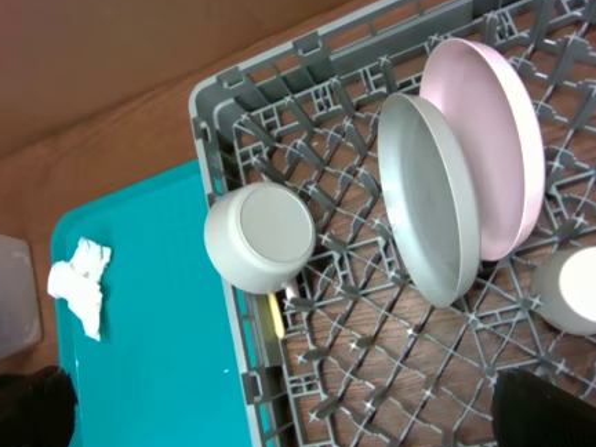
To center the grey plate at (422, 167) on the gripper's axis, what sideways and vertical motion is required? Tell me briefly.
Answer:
It's 0.121 m right and 0.046 m down.
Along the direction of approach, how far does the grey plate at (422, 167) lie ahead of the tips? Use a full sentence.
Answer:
Measured along the approach axis, the fingertips are short of the grey plate at (422, 167) by 0.311 m.
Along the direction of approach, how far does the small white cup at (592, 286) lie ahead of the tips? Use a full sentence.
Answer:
Measured along the approach axis, the fingertips are short of the small white cup at (592, 286) by 0.210 m.
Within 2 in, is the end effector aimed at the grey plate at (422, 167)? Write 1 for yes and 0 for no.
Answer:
0
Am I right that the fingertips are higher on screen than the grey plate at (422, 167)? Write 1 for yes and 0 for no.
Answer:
0.
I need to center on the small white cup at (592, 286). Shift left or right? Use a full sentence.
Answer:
The side of the gripper that the small white cup at (592, 286) is on is the right.
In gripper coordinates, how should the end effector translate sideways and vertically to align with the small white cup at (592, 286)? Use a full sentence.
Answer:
It's 0.227 m right and 0.105 m down in the gripper's frame.
